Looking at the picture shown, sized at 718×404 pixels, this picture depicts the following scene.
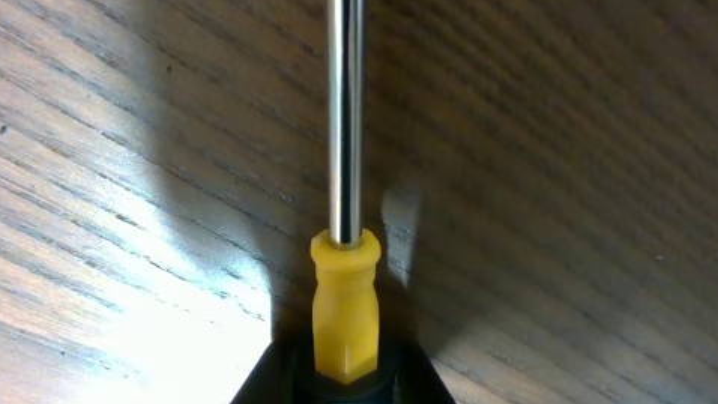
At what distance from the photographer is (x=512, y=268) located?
86 millimetres

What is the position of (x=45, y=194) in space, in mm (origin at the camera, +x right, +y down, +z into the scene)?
(-51, -1, 78)

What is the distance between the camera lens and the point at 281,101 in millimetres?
71

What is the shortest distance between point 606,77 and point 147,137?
6.8 cm

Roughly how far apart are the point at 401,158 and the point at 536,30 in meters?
0.026

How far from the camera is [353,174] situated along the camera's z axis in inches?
2.87

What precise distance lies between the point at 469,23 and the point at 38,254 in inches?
3.19

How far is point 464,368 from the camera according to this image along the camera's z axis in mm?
98

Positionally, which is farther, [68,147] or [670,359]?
[670,359]

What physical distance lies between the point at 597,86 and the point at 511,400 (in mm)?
67

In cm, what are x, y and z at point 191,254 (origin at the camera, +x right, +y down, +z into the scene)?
(-2.9, 0.9, 8.4)

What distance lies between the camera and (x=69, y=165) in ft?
0.249

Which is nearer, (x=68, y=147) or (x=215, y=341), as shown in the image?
(x=68, y=147)

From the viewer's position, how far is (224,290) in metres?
0.088

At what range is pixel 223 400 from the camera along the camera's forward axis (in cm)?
10.4

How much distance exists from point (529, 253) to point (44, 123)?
0.265 feet

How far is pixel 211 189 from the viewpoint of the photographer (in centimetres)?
7.8

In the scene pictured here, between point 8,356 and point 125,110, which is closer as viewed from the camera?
point 125,110

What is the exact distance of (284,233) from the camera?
0.270 feet

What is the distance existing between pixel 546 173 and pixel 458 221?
16mm

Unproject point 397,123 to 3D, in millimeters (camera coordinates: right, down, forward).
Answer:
(6, -12, 73)
